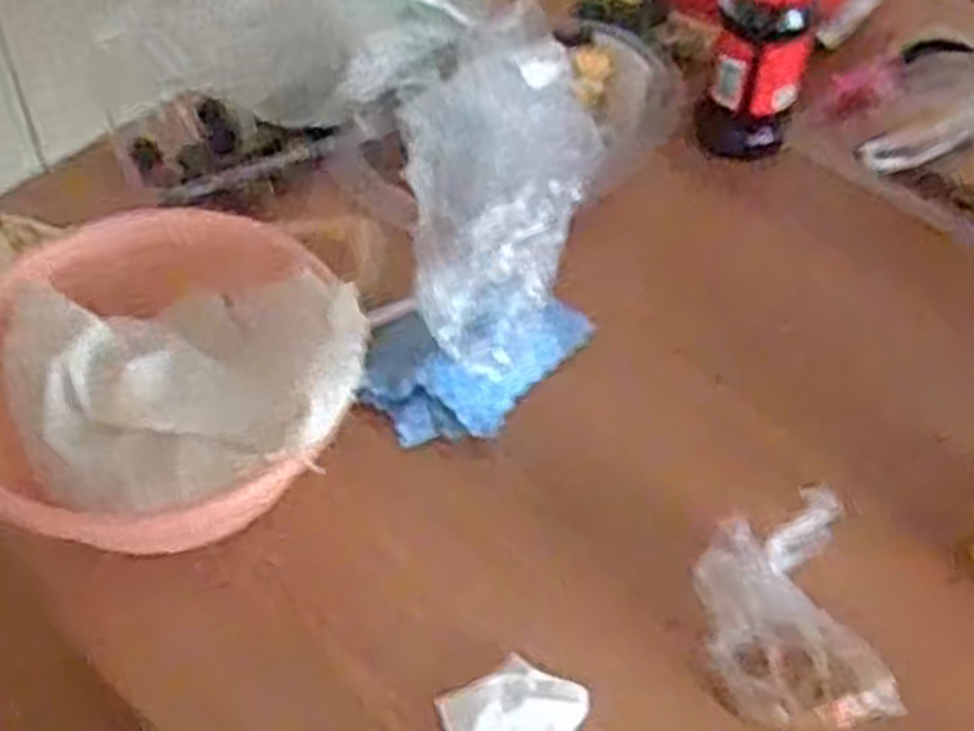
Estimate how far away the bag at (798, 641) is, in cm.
62.4
